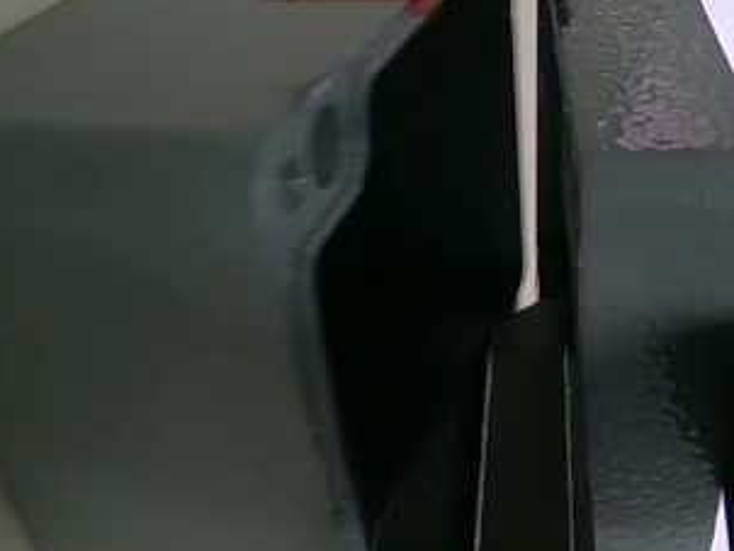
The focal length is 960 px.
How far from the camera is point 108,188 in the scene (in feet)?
0.242

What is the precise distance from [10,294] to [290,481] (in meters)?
0.029

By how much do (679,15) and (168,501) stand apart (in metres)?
0.071

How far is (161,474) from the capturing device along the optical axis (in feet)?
0.302

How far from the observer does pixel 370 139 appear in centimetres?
8.1

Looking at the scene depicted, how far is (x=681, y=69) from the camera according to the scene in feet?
0.274

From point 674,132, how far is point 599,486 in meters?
0.035

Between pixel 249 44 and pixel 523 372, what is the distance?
0.123 feet

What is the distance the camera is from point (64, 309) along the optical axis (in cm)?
8.2

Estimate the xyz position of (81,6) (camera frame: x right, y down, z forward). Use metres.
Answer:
(-0.028, -0.027, 0.096)

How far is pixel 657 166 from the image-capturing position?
7.1 centimetres

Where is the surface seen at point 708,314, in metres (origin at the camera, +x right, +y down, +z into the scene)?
(0.028, 0.003, 0.075)

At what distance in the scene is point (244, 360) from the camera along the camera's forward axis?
79 millimetres

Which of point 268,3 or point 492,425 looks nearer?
point 492,425

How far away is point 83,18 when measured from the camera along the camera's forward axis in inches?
3.64

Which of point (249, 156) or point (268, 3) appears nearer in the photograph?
point (249, 156)

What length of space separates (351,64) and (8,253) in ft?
0.105

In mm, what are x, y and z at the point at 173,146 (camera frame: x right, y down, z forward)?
(-14, -9, 70)

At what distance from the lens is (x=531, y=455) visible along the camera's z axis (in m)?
0.068
